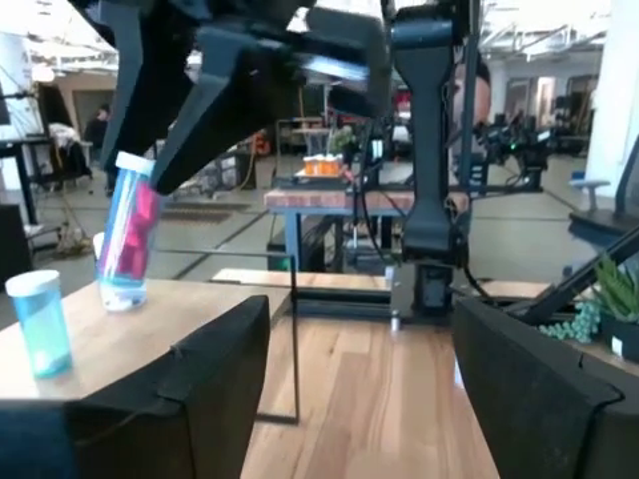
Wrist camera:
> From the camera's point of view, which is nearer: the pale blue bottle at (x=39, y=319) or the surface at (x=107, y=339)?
It's the pale blue bottle at (x=39, y=319).
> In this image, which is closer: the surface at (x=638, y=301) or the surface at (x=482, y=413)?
The surface at (x=482, y=413) is closest.
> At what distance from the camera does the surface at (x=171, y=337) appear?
Approximately 31.4 cm.
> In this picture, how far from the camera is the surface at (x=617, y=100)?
Close to 343.3 cm.
